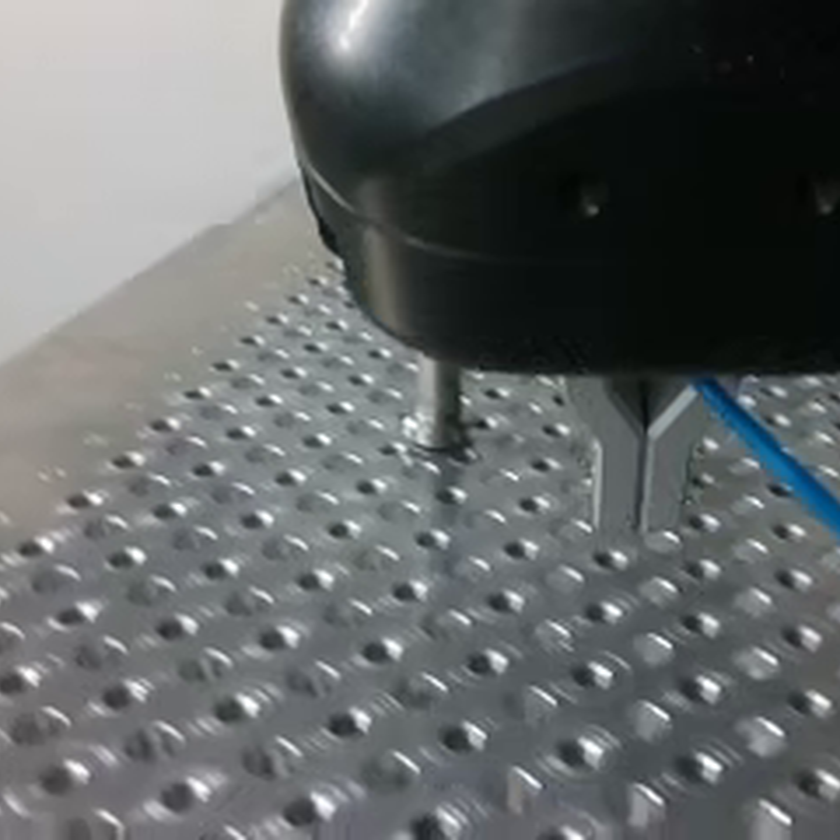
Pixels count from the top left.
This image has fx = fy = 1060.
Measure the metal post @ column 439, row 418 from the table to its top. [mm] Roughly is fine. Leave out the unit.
22

